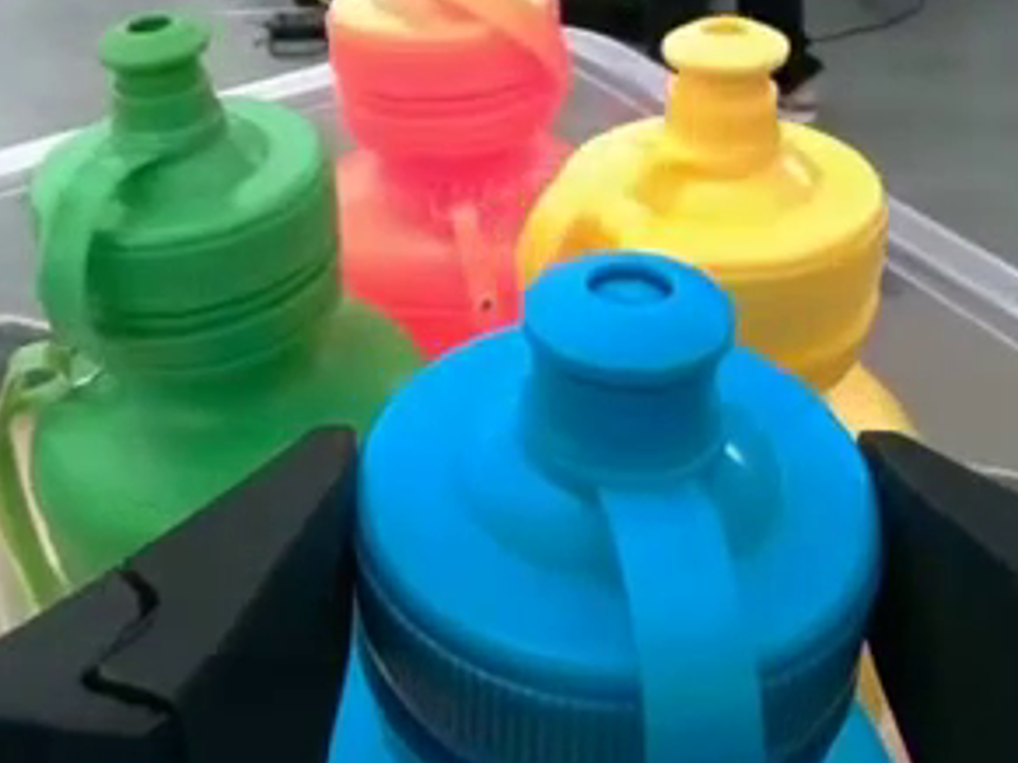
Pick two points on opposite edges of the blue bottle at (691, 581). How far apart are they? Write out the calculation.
Physical span: about 4.1 cm
Edges: (358, 581), (876, 581)
Span in the image = 876 - 358 = 518 px
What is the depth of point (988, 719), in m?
0.080
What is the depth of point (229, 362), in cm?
17.5
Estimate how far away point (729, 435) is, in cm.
9.2
